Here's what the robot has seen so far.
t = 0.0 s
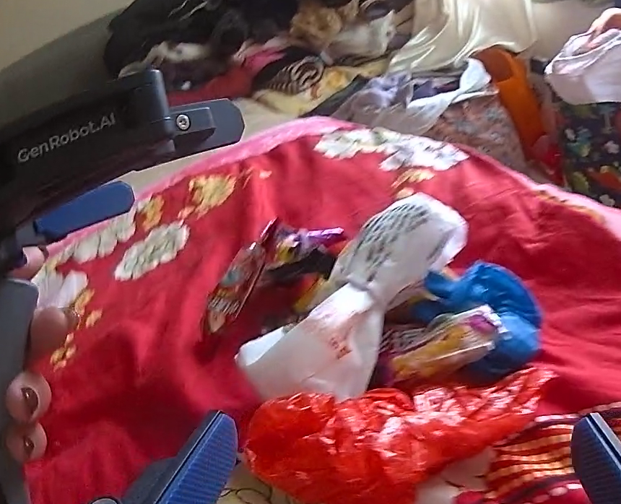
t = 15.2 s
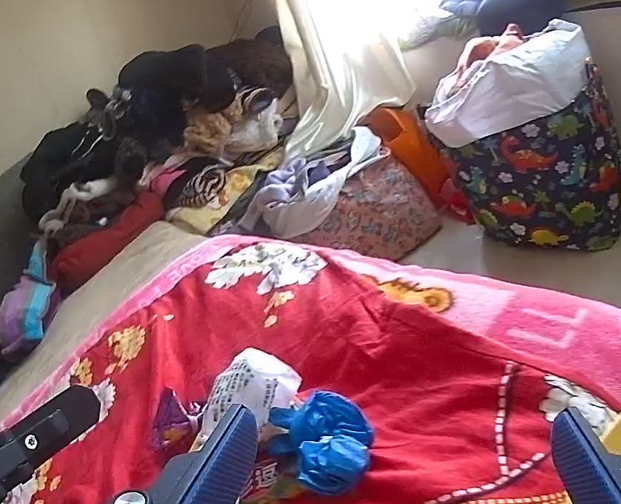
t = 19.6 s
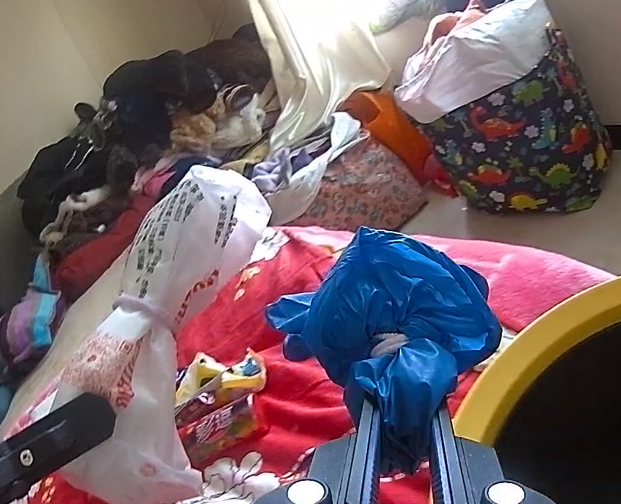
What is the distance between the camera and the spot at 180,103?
~1732 millimeters
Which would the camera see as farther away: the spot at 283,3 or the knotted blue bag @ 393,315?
the spot at 283,3
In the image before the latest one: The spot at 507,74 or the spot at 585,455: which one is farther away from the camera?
the spot at 507,74
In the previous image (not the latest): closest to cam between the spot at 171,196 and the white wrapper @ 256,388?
the white wrapper @ 256,388
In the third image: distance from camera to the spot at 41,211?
~1681 millimeters
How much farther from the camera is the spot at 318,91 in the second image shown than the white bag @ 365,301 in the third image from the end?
1499 millimeters
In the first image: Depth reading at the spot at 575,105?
~973 millimeters
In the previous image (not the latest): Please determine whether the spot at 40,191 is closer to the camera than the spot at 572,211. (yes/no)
no
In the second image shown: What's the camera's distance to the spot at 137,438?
~400 millimeters
